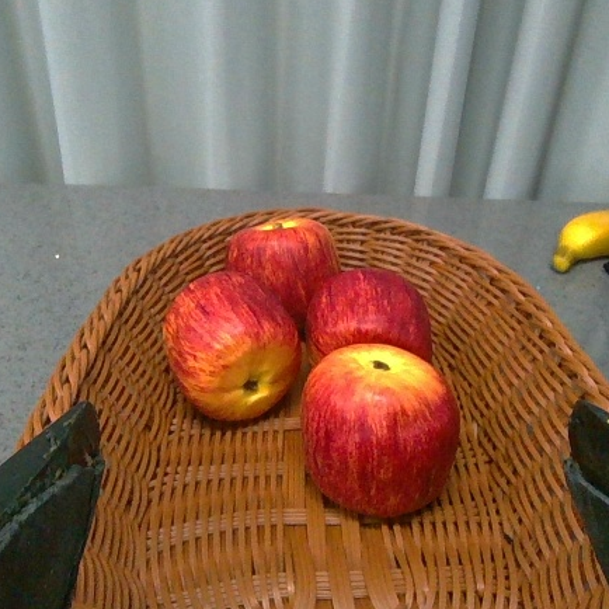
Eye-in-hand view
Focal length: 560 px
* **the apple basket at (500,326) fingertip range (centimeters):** 23.8
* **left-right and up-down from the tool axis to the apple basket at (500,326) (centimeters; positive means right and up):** (11.7, -10.2)
